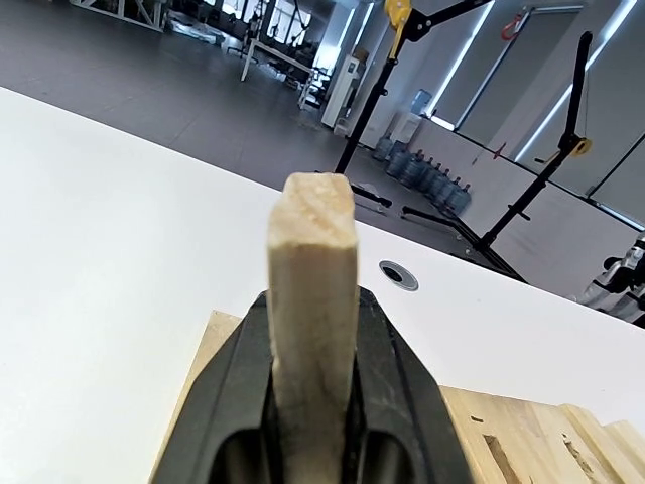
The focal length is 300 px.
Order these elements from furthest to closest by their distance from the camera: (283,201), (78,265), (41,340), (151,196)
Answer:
(151,196)
(78,265)
(41,340)
(283,201)

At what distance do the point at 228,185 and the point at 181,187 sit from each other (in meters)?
0.065

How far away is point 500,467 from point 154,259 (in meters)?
0.285

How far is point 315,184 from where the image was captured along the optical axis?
6.5 cm

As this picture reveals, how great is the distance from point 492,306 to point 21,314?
1.648ft

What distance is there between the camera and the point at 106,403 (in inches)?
5.88

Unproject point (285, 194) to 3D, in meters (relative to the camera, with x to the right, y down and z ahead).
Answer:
(-0.007, -0.014, 0.062)

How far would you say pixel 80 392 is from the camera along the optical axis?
0.148 meters

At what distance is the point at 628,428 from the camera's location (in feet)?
0.982

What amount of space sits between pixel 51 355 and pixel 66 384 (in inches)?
0.78

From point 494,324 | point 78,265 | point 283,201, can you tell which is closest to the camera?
point 283,201

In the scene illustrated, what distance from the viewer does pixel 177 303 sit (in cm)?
21.6

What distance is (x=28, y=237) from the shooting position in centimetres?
20.6

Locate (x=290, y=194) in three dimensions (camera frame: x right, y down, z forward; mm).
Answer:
(-6, -14, 61)

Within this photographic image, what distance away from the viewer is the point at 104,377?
0.158 meters

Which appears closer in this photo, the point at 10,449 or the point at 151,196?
the point at 10,449

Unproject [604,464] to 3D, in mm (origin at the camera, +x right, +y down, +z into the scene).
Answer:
(231, 164, 245)

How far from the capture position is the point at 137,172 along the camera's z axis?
12.86 inches

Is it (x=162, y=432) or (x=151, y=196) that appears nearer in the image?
(x=162, y=432)

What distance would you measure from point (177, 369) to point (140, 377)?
19 mm

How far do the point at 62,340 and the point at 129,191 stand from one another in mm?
178

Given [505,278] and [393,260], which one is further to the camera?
[505,278]

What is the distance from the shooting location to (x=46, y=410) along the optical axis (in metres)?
0.137
